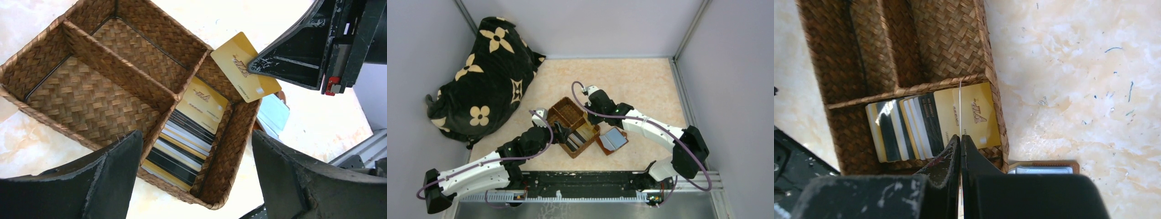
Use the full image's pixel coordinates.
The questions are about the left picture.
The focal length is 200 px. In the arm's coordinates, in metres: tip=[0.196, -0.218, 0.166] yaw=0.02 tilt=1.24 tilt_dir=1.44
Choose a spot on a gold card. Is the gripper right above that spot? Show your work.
Gold card: at (244, 68)
Spot straight below the gripper: (155, 154)
Gap right in the picture ≈ 0.077 m
Gap up in the picture ≈ 0.094 m
Picture right, in the arm's axes = (cos(yaw), sin(yaw)) = (cos(0.02), sin(0.02)) = (1.000, 0.020)
Picture up, in the arm's axes = (-sin(yaw), cos(yaw)) = (-0.020, 1.000)
Move = gap right × picture right + gap up × picture up = 0.077 × (1.000, 0.020) + 0.094 × (-0.020, 1.000) = (0.075, 0.096) m
New position = tip + move = (0.196, -0.218) + (0.075, 0.096) = (0.271, -0.122) m
Length of the move = √(0.075² + 0.096²) = 0.122 m
Lined up (within 0.02 m)? 0.122 ≥ 0.02, so no
